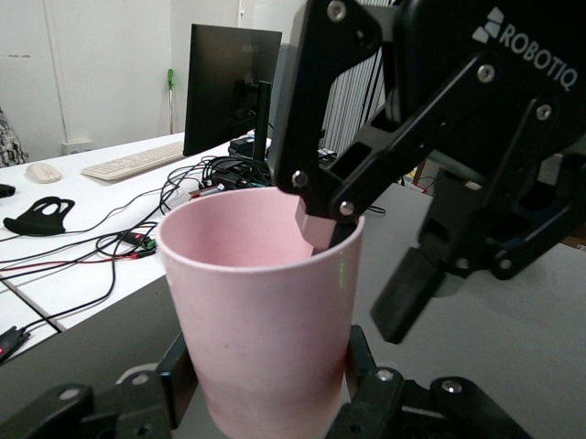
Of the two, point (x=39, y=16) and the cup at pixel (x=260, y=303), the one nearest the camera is the cup at pixel (x=260, y=303).
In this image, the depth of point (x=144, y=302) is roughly 65.9 cm.
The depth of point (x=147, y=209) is 94.9 cm.
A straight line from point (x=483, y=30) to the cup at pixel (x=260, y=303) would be 10.9 cm long.
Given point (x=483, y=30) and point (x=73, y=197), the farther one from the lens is point (x=73, y=197).
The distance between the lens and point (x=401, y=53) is 11.5 cm.
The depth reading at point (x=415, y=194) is 133.9 cm.
